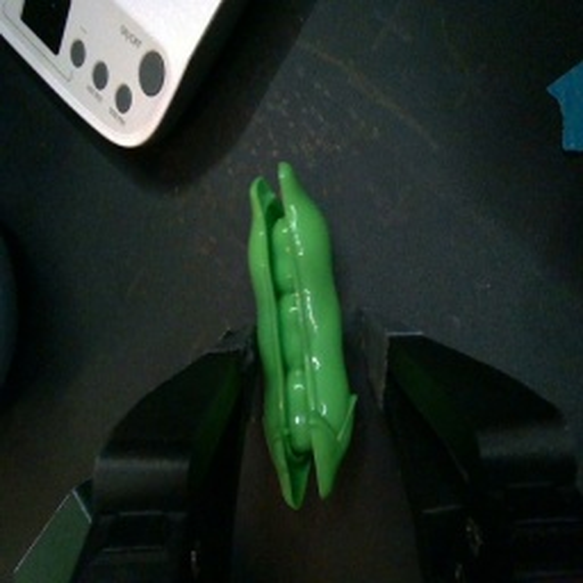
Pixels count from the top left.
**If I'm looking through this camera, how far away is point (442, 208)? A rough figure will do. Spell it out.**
Thirteen centimetres

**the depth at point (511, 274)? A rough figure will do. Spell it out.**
Thirteen centimetres

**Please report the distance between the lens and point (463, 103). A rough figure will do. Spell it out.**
Thirteen centimetres

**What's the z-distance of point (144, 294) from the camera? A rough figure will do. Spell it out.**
Fifteen centimetres

